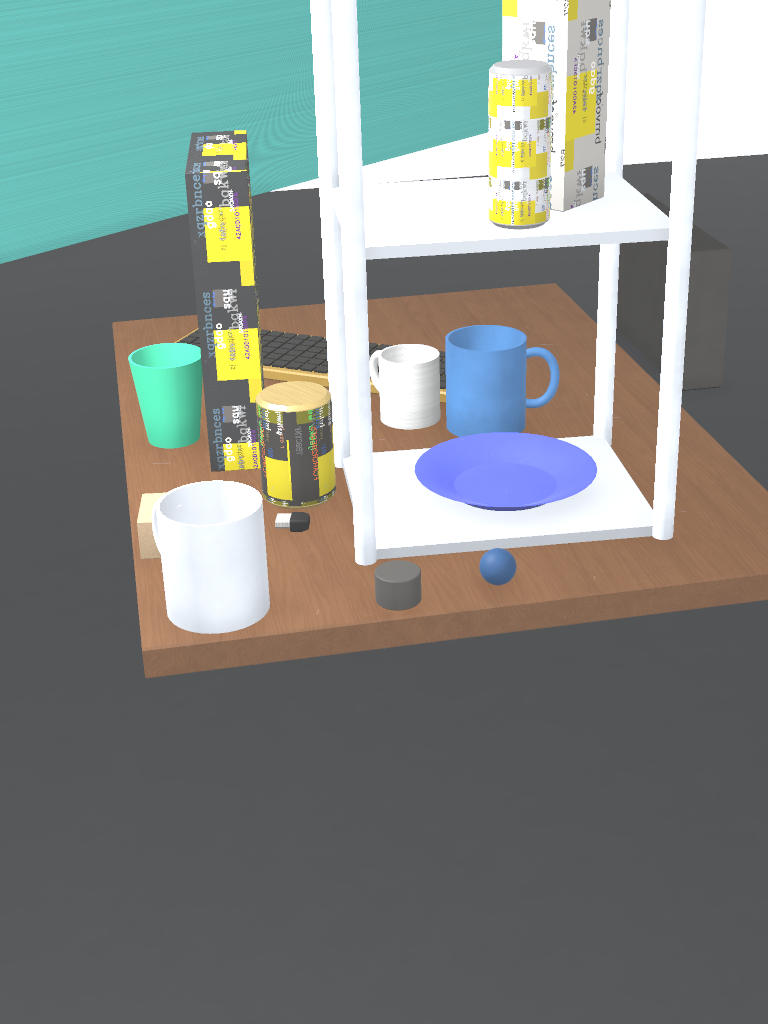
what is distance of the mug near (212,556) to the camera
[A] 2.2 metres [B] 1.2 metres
[B]

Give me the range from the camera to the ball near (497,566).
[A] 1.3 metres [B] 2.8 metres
[A]

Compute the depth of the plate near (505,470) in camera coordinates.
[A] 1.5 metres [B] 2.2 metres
[A]

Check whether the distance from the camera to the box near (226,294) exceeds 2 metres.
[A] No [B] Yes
[A]

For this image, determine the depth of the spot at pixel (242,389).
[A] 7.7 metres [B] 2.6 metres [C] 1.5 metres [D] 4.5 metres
[C]

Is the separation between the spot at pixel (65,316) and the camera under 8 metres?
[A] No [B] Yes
[B]

